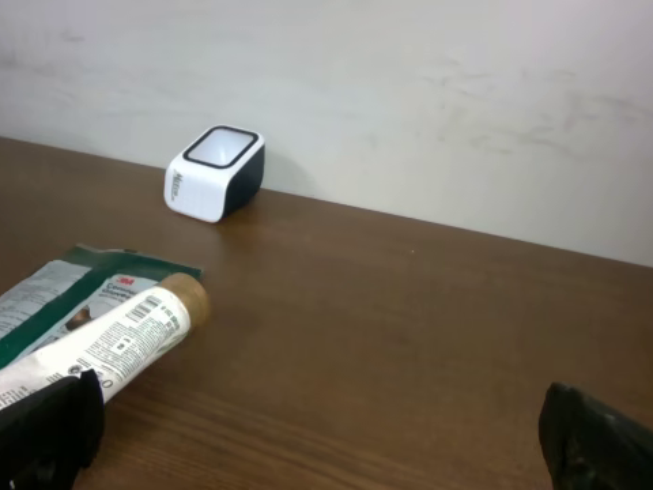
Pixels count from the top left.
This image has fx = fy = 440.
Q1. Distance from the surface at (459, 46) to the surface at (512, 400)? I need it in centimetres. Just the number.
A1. 40.4

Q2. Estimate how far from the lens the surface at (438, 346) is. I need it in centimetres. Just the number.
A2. 39.4

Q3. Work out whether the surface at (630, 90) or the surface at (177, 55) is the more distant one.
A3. surface at (177, 55)

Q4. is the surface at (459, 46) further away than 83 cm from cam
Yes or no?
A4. No

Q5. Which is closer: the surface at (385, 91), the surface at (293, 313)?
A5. surface at (293, 313)

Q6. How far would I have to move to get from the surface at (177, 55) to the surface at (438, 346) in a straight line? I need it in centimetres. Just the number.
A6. 51.6

